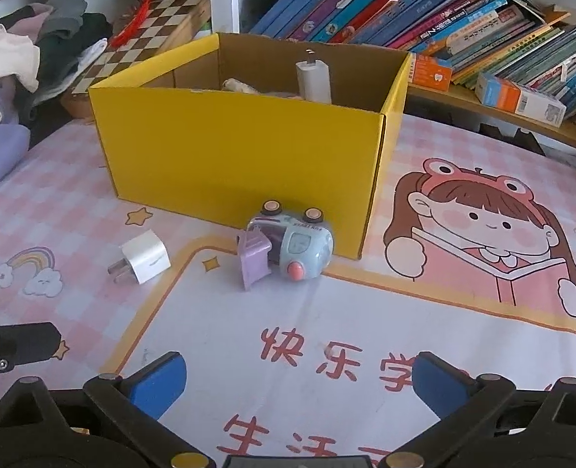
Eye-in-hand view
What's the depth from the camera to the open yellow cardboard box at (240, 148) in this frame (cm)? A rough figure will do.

25 cm

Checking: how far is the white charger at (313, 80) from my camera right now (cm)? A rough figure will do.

34 cm

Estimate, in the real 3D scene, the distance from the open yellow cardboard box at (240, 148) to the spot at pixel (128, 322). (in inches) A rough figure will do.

6 in

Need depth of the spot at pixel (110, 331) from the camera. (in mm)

224 mm

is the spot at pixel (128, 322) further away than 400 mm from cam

No

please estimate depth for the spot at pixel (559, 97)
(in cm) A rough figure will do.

46 cm

